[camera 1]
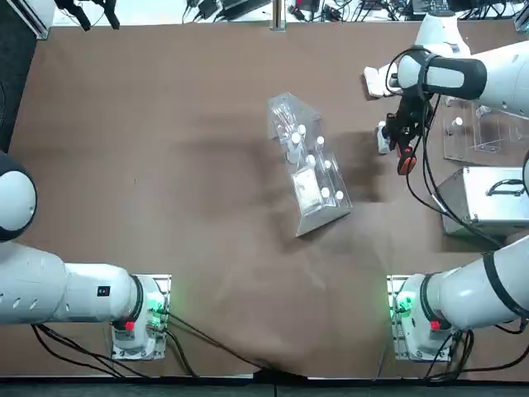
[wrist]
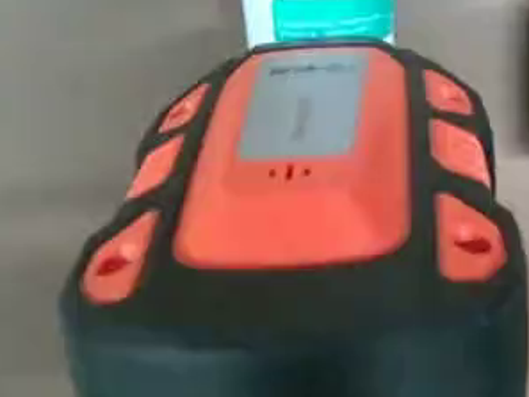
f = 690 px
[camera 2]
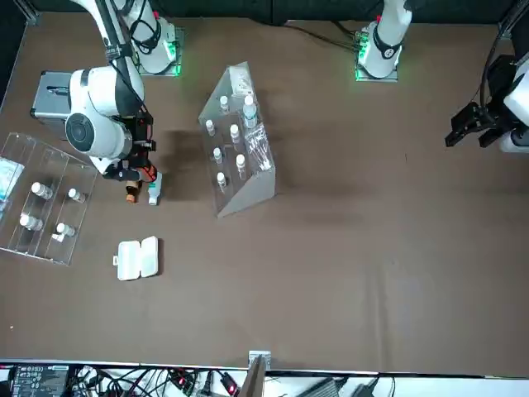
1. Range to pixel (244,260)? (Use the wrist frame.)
It's roughly 3.3 inches from the lens.
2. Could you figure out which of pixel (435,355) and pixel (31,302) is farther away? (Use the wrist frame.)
That's pixel (31,302).
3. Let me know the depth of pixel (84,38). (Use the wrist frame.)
Roughly 9.7 inches.
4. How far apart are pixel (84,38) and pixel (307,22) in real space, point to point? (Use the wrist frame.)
I'd say 3.5 inches.
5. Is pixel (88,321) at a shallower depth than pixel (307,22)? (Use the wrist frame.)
Yes
